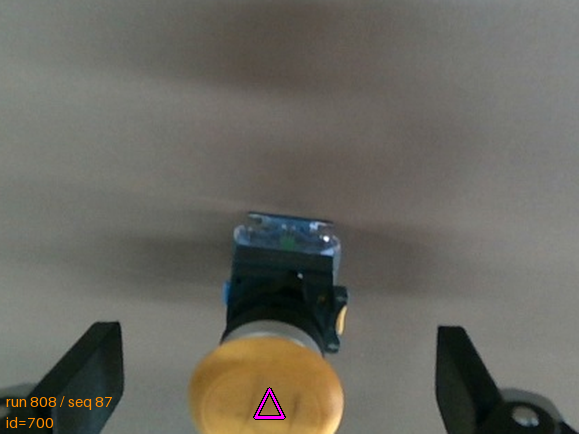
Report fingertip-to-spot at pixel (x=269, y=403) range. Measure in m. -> 0.036 meters
